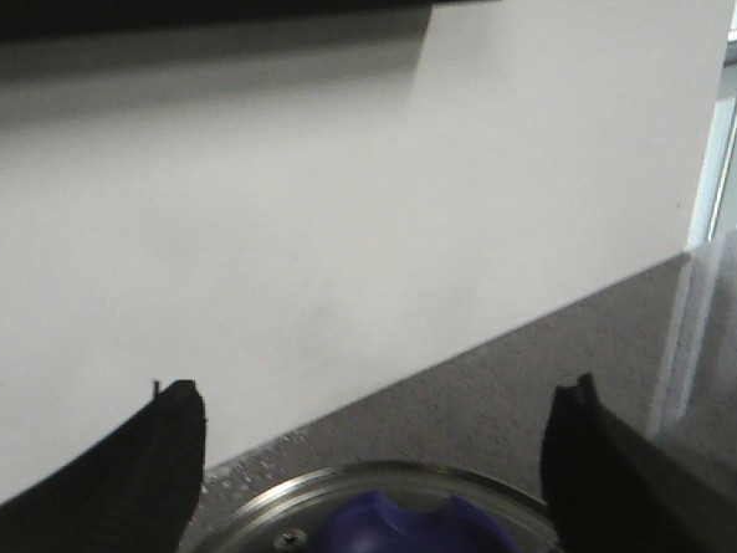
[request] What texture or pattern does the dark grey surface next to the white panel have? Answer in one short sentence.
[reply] It has a fine speckled pattern.
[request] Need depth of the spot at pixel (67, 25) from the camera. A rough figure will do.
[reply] 0.24 m
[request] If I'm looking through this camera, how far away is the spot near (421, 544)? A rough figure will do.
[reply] 0.18 m
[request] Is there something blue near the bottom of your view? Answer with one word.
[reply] Yes
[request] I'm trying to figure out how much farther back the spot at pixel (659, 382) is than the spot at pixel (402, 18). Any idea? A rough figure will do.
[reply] 0.15 m
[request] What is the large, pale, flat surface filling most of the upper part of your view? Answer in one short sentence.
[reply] It looks like a plain white wall or panel.
